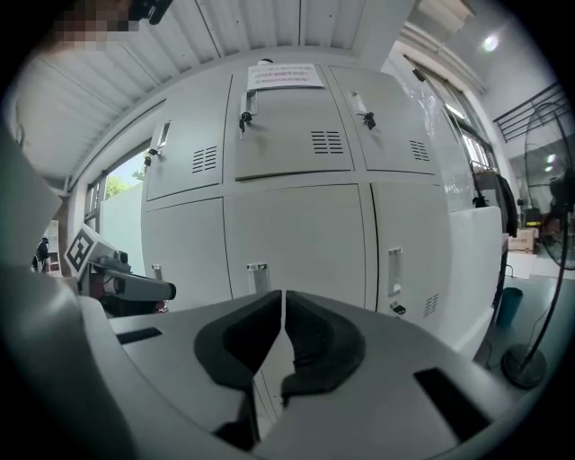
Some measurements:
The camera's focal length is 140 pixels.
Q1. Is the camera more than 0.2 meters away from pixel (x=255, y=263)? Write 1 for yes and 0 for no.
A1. 1

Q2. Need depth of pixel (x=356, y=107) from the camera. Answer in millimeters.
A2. approx. 270 millimeters

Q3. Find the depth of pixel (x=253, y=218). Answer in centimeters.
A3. approx. 27 centimeters

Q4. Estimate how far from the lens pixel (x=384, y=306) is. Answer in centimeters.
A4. approx. 25 centimeters

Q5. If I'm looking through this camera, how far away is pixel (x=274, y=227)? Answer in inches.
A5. approx. 11 inches

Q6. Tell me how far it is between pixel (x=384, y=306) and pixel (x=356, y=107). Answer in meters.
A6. approx. 0.51 meters

